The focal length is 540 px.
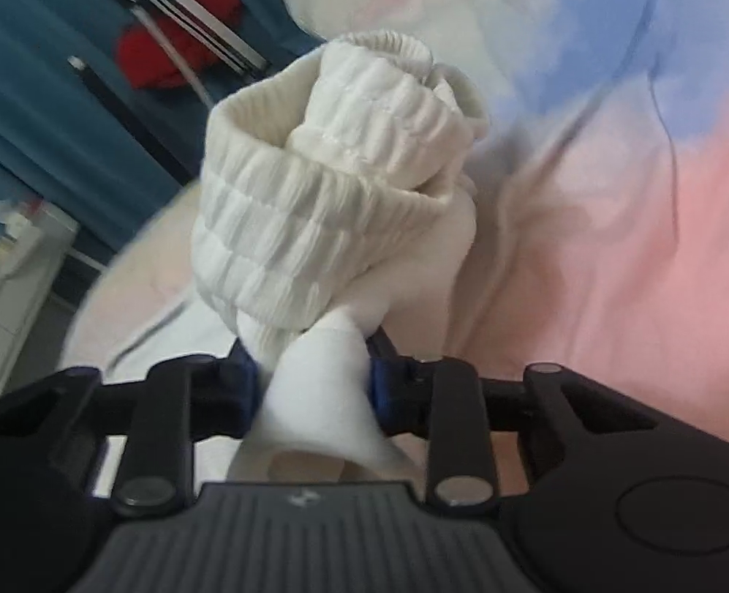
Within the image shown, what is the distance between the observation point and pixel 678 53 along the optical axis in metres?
0.234

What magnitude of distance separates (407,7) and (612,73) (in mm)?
288

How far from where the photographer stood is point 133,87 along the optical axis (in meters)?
1.438

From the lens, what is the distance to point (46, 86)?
1508mm

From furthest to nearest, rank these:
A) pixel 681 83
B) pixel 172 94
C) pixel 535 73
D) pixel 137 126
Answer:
pixel 172 94
pixel 137 126
pixel 535 73
pixel 681 83

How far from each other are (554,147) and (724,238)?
107 millimetres

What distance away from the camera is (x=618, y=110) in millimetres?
246

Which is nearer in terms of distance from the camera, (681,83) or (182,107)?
(681,83)

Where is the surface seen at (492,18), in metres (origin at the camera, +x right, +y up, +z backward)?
(0.102, 0.206, -0.369)

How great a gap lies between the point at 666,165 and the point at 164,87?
1.588 m

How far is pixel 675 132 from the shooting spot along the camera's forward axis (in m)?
0.219

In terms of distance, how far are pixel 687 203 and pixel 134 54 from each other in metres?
1.556

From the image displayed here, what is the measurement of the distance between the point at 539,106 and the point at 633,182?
88mm

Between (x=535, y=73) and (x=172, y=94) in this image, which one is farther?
(x=172, y=94)

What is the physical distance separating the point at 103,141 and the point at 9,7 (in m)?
0.588

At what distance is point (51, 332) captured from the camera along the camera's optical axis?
75.03 inches

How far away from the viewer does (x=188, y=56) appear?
1416 millimetres

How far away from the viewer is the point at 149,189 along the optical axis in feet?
5.970

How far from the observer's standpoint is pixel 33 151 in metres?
1.658

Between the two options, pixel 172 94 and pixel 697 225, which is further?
pixel 172 94

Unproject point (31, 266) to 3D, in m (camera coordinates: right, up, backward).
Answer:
(-1.065, 0.065, -1.525)

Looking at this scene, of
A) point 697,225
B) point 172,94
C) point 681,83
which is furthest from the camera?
point 172,94

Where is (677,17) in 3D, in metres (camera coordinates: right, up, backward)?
(0.182, 0.146, -0.241)
